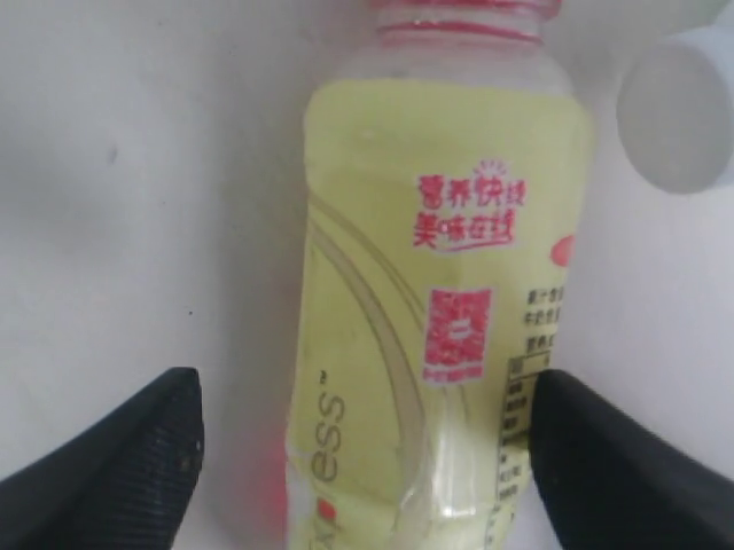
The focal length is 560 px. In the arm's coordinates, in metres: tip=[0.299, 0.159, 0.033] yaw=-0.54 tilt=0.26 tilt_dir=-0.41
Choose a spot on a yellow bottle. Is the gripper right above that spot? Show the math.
Yellow bottle: pixel (450, 138)
Spot straight below the gripper: (362, 403)
Error right in the picture ~ 0.014 m
Error up in the picture ~ 0.056 m
Picture right, in the arm's axes = (cos(yaw), sin(yaw)) = (cos(-0.54), sin(-0.54)) = (0.858, -0.514)
Picture up, in the arm's axes = (-sin(yaw), cos(yaw)) = (0.514, 0.858)
Move = error right * picture right + error up * picture up = 0.014 * (0.858, -0.514) + 0.056 * (0.514, 0.858) = (0.041, 0.041) m
New position = tip + move = (0.299, 0.159) + (0.041, 0.041) = (0.340, 0.200) m
Distance to move = sqrt(0.041**2 + 0.041**2) = 0.058 m
Lined up (within 0.02 m)? 0.058 >= 0.02, so no
